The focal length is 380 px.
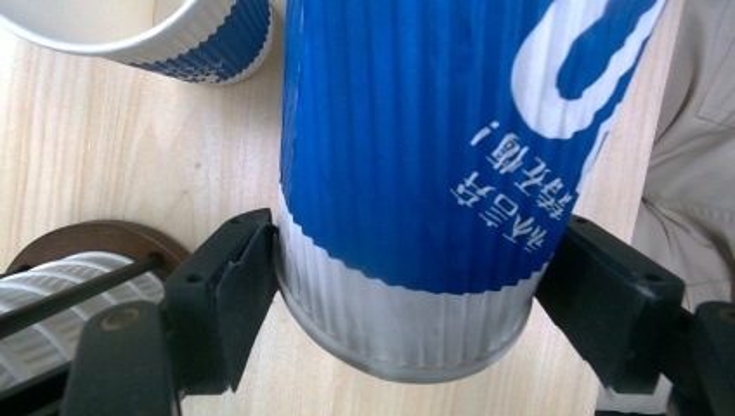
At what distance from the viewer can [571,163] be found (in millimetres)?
53

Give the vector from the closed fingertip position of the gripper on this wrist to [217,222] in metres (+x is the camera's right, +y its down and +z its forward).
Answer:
(-0.088, 0.000, 0.082)

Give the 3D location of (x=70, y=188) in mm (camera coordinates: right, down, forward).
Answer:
(-154, -11, 192)

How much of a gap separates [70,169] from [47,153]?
1.3 cm

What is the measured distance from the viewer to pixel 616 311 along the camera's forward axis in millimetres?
68

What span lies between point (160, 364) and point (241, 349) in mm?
24

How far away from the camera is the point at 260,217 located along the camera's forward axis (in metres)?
0.090

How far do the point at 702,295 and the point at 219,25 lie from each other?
355mm

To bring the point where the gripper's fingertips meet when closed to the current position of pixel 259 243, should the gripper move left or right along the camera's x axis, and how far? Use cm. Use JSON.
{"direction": "left", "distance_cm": 3.3}

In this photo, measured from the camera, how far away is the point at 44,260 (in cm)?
18.4

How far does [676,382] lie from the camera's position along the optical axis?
63 millimetres

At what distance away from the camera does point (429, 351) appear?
0.260ft

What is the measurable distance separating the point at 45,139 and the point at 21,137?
0.012 m

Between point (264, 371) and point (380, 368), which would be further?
point (264, 371)

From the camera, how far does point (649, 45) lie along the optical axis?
0.629ft

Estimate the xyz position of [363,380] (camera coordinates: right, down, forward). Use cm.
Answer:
(-0.3, 9.4, 20.6)

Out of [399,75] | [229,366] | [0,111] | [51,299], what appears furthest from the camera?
[0,111]

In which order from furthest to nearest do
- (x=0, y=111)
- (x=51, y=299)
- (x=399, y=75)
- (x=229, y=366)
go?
1. (x=0, y=111)
2. (x=51, y=299)
3. (x=229, y=366)
4. (x=399, y=75)

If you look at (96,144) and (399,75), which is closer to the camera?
(399,75)

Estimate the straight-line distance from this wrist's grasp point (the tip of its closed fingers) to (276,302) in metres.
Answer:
0.113

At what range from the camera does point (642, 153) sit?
196 millimetres

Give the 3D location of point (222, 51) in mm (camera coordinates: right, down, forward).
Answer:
(-54, -59, 139)

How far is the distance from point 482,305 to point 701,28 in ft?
1.070

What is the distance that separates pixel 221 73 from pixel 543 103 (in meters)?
0.150

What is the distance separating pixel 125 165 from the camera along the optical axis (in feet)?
0.630

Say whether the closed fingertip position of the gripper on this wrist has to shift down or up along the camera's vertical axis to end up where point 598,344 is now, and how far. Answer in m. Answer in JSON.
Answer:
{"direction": "down", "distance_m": 0.019}

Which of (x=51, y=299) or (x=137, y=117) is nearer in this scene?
(x=51, y=299)
